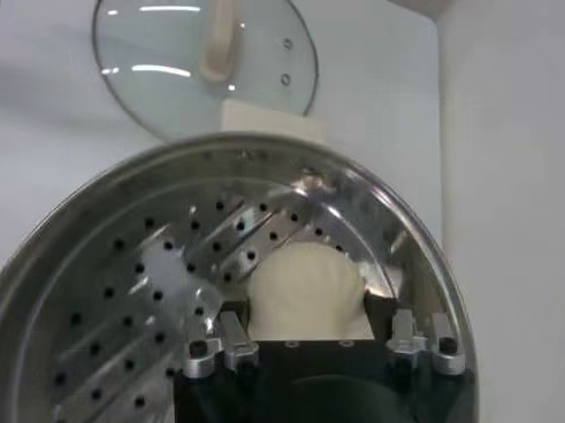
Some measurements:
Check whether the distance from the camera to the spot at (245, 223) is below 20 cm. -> no
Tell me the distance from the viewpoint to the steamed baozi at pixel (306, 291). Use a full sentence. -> From where the picture was taken, the steamed baozi at pixel (306, 291) is about 23.0 cm away.
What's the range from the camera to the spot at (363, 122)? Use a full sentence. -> The distance from the camera to the spot at (363, 122) comes out to 54.8 cm.
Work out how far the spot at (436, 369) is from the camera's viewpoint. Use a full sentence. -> The camera depth at the spot at (436, 369) is 15.0 cm.
